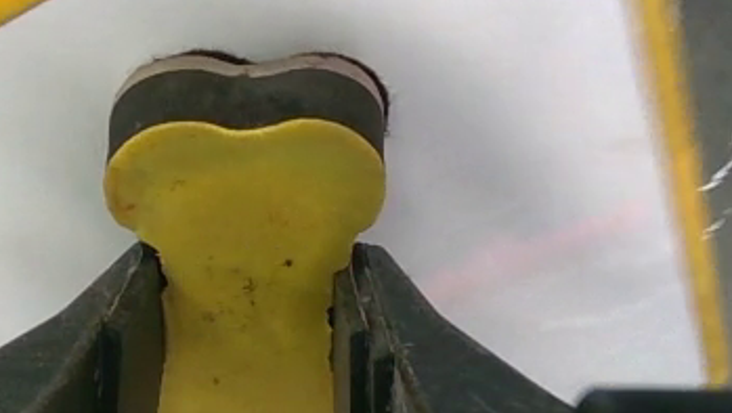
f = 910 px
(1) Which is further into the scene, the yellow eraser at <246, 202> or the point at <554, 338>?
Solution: The point at <554, 338>.
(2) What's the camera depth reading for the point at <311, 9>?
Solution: 12.5 centimetres.
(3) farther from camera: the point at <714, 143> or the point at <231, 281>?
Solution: The point at <714, 143>.
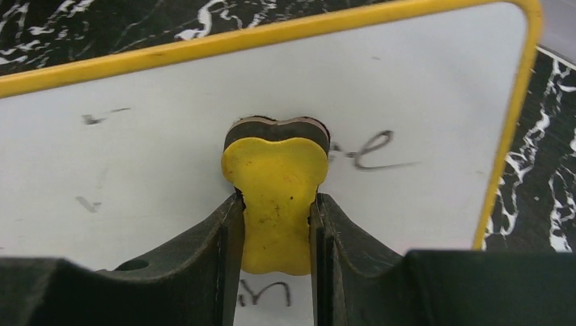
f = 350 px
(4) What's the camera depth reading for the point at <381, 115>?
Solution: 13.8 centimetres.
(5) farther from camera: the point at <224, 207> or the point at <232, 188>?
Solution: The point at <232, 188>.
